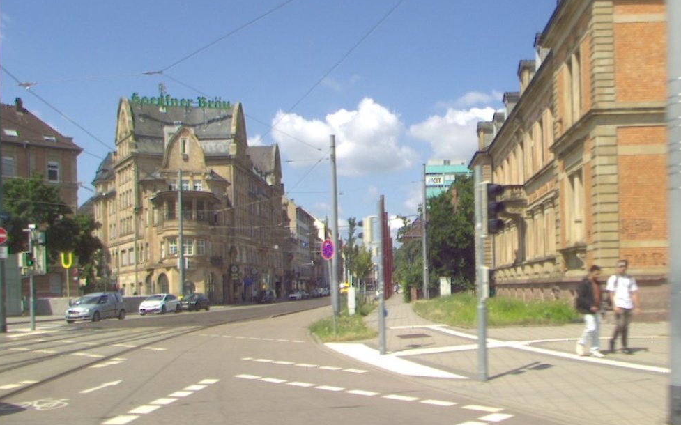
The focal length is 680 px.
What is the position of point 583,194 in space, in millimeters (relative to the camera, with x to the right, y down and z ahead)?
(8742, -620, 24261)

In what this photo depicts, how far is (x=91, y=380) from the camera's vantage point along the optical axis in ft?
36.9

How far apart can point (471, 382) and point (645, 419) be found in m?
3.58

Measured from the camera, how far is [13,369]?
1291 cm

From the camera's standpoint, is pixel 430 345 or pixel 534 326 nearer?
pixel 430 345

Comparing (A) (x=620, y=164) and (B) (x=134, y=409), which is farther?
(A) (x=620, y=164)

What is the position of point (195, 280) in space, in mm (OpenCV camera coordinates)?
(-16052, 7404, 77523)

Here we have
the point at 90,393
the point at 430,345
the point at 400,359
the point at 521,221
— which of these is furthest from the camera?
the point at 521,221

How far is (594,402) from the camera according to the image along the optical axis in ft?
28.4

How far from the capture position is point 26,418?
7969 millimetres

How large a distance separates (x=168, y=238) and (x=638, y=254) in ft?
208

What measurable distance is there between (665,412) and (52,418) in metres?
7.22

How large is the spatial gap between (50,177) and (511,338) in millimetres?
62790

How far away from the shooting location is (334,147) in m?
28.5

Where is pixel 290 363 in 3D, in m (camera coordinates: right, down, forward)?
(-1.02, 3.01, 14.00)

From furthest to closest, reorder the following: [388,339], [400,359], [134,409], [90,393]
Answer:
[388,339] > [400,359] > [90,393] > [134,409]

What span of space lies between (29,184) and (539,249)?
44353 millimetres

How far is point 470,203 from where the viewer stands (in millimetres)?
64922

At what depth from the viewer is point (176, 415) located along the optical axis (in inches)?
323

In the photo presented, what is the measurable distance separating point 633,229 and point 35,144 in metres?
62.2

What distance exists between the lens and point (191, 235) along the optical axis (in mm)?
77272

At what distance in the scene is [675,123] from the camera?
24.5 feet

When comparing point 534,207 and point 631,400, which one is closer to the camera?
point 631,400
